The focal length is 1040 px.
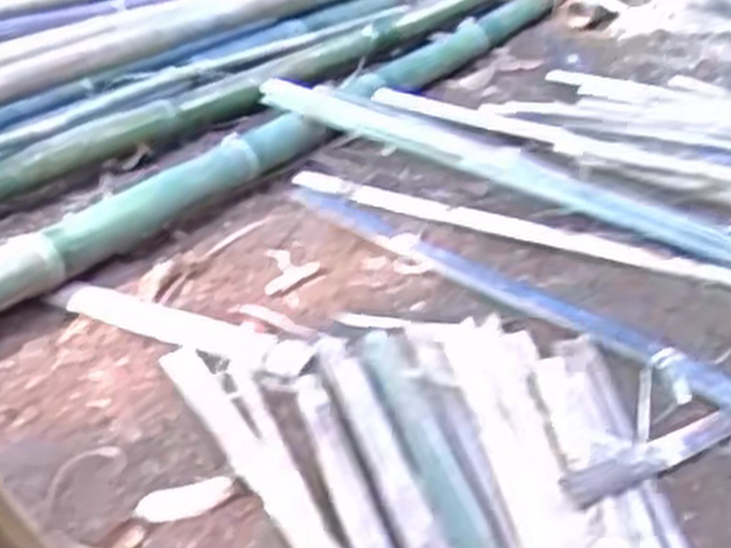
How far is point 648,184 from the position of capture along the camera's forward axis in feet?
4.876

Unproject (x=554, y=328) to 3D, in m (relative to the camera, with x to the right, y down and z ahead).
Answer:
(0.215, 0.062, 1.182)

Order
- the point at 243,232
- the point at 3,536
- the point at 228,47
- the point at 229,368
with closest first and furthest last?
the point at 3,536, the point at 229,368, the point at 243,232, the point at 228,47

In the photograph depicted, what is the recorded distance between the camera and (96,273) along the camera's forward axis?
4.232 ft

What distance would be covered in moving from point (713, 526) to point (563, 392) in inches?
8.18

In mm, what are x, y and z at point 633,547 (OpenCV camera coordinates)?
(227, 232, 880)

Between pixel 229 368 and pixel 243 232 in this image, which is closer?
pixel 229 368

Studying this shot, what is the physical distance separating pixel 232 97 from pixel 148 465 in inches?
35.21

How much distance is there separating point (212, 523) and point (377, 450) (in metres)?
0.164

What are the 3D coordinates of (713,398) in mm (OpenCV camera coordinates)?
(353, 126, 1047)

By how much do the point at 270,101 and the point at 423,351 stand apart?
2.267 ft

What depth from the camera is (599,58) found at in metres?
2.141

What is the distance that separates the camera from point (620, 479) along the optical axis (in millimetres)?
933

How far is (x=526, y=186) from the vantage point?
1.479 metres

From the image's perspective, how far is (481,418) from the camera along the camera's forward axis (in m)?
1.020

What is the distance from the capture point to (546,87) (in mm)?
1867

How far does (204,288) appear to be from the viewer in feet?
4.219

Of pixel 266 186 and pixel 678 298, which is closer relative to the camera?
pixel 678 298

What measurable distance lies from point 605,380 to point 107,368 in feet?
1.751

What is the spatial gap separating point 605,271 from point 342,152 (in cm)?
53.2

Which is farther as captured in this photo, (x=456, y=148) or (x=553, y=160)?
(x=456, y=148)

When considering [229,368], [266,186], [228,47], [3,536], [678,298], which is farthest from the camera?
[228,47]

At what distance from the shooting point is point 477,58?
2.104 meters
